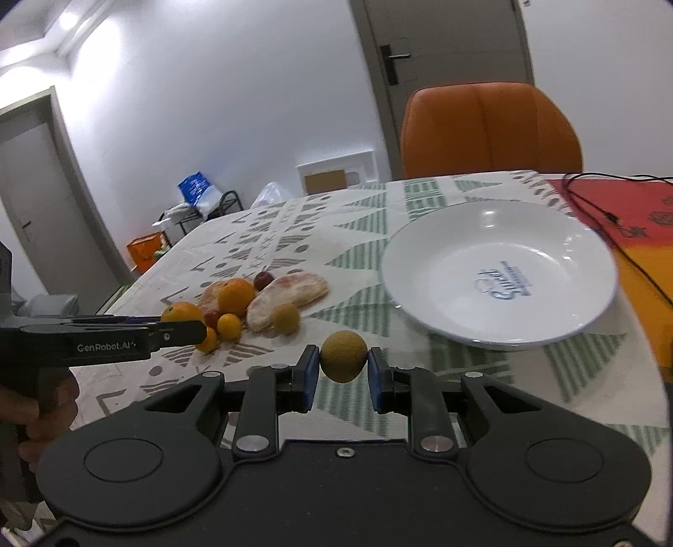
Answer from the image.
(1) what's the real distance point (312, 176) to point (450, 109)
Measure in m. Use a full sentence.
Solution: Point (450, 109) lies at a distance from point (312, 176) of about 1.18 metres.
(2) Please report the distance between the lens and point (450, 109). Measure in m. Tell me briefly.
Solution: Point (450, 109) lies at roughly 0.66 metres from the camera.
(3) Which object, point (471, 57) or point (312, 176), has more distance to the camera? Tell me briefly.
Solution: For point (471, 57) versus point (312, 176), the deeper object is point (312, 176).
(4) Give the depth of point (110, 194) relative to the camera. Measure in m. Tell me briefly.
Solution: The image puts point (110, 194) at a depth of 2.09 metres.
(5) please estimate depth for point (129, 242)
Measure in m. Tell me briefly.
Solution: From the lens, point (129, 242) is about 2.24 metres away.
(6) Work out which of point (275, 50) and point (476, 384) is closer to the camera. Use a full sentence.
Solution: From the camera's viewpoint, the closer of point (275, 50) and point (476, 384) is point (476, 384).
